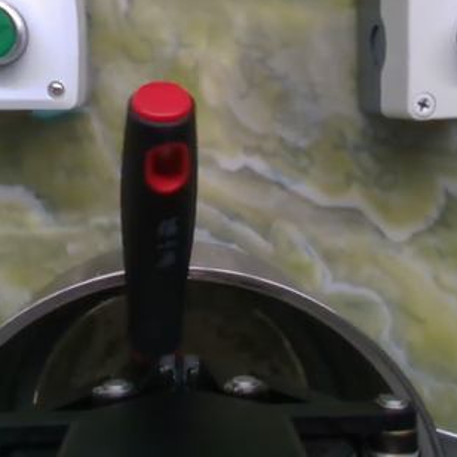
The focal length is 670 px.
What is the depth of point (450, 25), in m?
0.31
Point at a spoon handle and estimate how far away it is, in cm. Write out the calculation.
Pixel: (156, 220)
Endpoints: (122, 222), (193, 222)
Apparent span = 193 − 122 = 71 px
Real span ≈ 2.3 cm
Distance from the camera = focal length × real span / apparent span = 670 × 2.3 / 71 = 21.7 cm
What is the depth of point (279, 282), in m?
0.27
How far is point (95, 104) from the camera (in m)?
0.39
